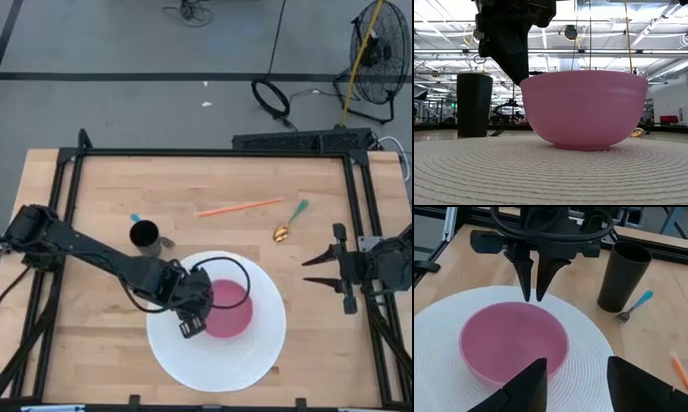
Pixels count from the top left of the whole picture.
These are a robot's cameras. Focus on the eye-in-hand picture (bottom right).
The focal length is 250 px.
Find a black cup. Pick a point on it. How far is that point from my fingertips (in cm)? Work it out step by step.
Where the fingertips would meet: pixel (575, 366), depth ≈ 10.9 cm
Black cup: pixel (625, 276), depth ≈ 46.1 cm
Forward = object depth − fingertip depth = 46.1 − 10.9 = 35.2 cm
Right of the fingertips ≈ 12.5 cm
Down from the fingertips ≈ -10.7 cm
Total distance = √(forward² + right² + down²) = √(35.2² + 12.5² + (-10.7)²) = 38.9 cm
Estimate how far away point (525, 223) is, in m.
0.32
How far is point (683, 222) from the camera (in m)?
3.30
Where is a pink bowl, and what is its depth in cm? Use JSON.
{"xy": [513, 341], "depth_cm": 40.1}
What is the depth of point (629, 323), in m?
0.52
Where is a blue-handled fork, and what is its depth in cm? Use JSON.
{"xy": [636, 306], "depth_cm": 55.3}
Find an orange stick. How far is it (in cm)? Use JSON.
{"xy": [681, 373], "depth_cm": 43.9}
